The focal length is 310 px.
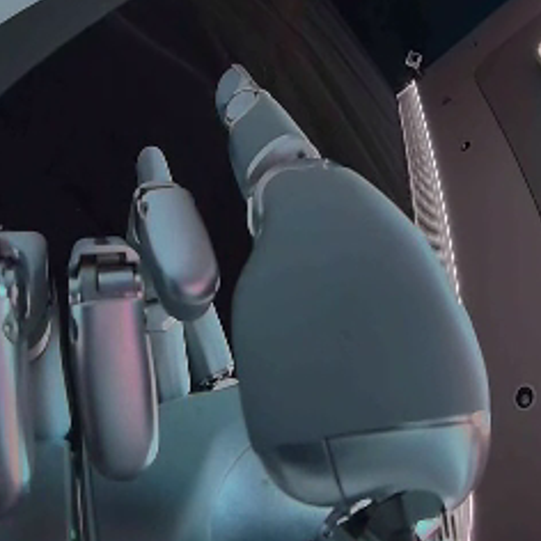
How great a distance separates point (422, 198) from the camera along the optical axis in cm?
190.9

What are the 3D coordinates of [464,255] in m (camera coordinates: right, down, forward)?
(1.079, -0.033, 1.554)

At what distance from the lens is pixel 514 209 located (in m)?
1.395

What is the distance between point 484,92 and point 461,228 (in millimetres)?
923

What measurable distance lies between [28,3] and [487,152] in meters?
2.199

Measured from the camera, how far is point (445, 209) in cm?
174.2

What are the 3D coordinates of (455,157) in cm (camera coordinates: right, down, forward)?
(125.3, -56.2, 182.2)

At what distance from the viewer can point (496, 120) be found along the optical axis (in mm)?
1648

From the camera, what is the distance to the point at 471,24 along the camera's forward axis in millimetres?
2017

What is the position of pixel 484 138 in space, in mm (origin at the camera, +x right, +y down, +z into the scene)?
(1416, -625, 1677)

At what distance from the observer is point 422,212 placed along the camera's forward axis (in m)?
1.872

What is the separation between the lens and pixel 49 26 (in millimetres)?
263

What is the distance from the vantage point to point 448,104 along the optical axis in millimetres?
2011

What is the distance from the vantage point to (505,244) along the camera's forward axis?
138.0 cm

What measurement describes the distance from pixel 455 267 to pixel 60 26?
1.836m

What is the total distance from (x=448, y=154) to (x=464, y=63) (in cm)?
80.2
